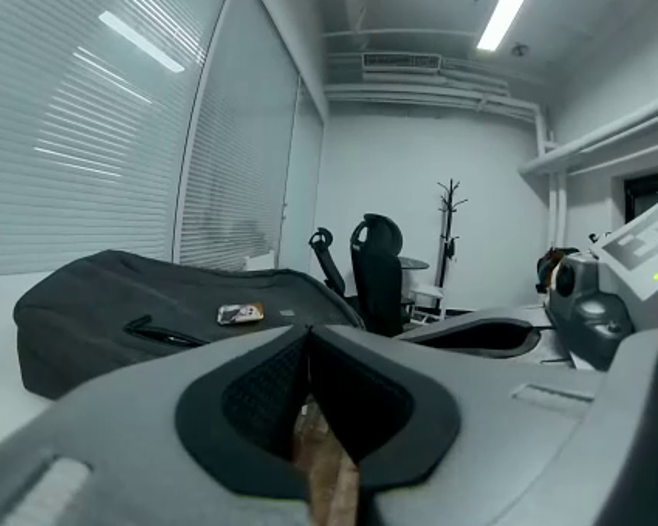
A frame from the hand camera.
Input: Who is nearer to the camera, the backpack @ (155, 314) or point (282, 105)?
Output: the backpack @ (155, 314)
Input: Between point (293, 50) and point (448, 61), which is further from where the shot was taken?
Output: point (448, 61)
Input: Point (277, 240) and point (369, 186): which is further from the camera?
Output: point (369, 186)
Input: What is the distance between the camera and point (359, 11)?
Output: 1.57 m
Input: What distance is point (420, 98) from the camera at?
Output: 2.36 m
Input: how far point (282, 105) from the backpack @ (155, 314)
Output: 1.70 m
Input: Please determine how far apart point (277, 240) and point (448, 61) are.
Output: 2.87 m
